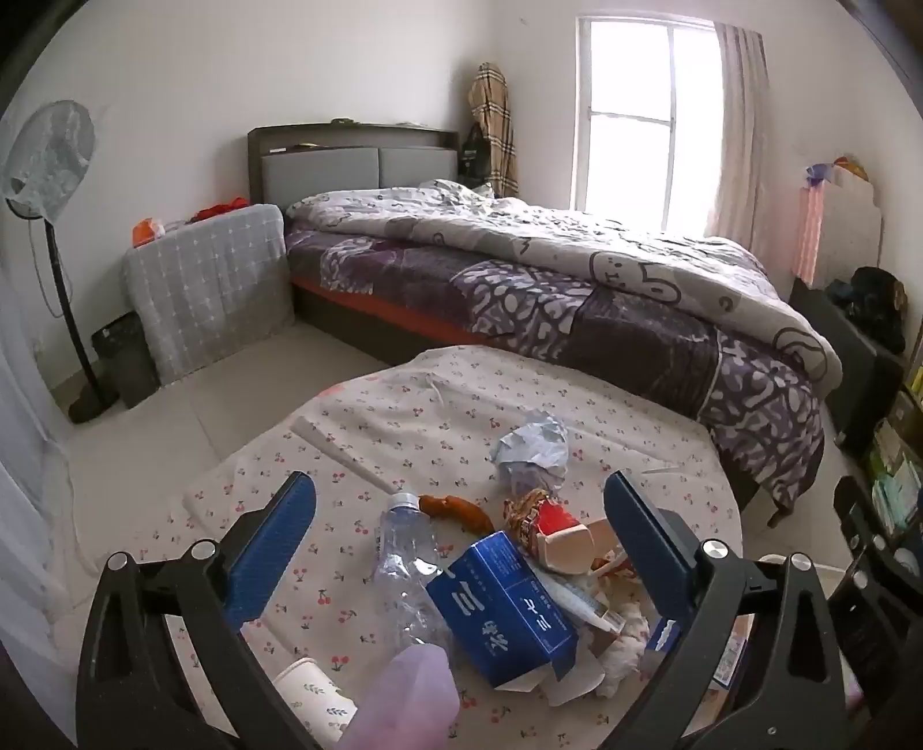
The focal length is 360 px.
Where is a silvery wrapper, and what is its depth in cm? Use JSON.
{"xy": [530, 457], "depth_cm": 34.4}
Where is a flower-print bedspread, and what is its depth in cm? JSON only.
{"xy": [421, 426], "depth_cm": 47.0}
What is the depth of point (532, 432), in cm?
36.8
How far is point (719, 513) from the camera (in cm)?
32.3
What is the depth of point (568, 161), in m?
2.27
